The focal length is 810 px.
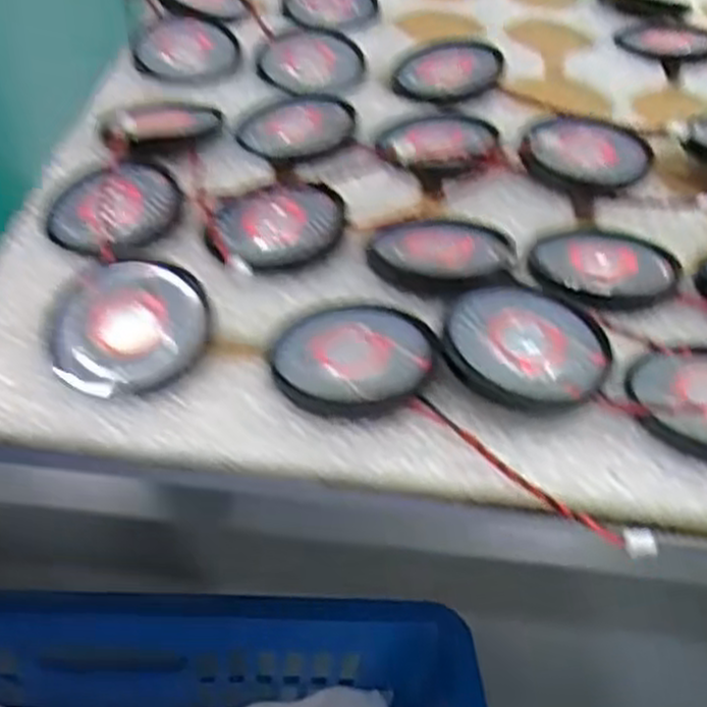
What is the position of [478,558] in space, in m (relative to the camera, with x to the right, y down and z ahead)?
(0.171, 0.284, 1.122)

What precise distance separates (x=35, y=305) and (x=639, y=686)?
0.97 meters

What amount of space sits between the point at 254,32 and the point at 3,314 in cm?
15.3

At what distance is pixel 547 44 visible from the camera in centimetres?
29.7

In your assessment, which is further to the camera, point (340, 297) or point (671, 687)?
point (671, 687)

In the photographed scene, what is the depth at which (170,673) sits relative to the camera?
0.55 m

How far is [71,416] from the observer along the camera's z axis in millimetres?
151

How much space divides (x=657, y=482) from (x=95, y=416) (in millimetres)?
105

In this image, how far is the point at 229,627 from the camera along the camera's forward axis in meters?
0.52

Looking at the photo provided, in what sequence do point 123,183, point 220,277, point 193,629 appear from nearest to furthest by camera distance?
1. point 220,277
2. point 123,183
3. point 193,629

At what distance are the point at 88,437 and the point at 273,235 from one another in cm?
6.6

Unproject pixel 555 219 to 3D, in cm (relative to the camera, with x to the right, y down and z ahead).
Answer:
(5.0, -3.3, 21.2)

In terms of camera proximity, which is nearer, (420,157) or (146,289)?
(146,289)

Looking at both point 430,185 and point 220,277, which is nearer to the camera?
point 220,277

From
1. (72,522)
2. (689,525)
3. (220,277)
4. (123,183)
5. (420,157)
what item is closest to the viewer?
(689,525)

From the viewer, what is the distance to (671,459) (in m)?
0.16

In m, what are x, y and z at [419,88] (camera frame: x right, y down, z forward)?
(0.019, -0.079, 0.254)

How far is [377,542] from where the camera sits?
3.621 ft

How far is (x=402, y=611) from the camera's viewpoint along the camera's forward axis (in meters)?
0.52

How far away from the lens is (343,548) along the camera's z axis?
1.11 m

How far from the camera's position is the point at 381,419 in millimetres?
155

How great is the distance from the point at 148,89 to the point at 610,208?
13.5 centimetres
